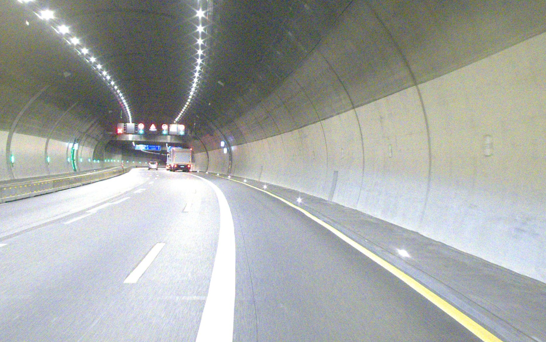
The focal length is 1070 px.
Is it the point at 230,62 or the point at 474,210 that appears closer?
the point at 474,210

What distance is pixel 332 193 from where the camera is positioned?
4152 cm

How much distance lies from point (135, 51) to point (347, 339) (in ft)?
188

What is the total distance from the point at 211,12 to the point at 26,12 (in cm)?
765

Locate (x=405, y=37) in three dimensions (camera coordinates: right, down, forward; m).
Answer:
(2.62, -2.62, 21.08)

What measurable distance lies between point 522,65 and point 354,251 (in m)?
5.02

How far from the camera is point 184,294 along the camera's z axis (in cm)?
1214

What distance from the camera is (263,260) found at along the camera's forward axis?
16.2 m

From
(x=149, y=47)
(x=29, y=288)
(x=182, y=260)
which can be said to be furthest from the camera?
(x=149, y=47)

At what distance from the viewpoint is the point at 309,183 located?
5174cm

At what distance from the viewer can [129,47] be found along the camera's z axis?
6255 centimetres

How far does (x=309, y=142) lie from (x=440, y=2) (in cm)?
3582

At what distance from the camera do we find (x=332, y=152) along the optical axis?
43.0m

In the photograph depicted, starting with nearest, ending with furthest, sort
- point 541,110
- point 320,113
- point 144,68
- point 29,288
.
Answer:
point 29,288
point 541,110
point 320,113
point 144,68

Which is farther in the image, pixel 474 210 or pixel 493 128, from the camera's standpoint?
pixel 474 210

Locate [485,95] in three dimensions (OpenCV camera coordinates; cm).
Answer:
(336, -119, 1692)

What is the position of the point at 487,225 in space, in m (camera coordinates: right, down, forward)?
(3.37, 0.84, 16.75)

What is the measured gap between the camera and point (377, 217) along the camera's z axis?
28.4 metres

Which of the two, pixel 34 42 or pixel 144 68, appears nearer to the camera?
pixel 34 42

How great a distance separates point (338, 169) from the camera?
1610 inches

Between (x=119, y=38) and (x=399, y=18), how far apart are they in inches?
1570

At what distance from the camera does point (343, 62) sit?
30.3 meters

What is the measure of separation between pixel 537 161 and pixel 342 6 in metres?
11.1
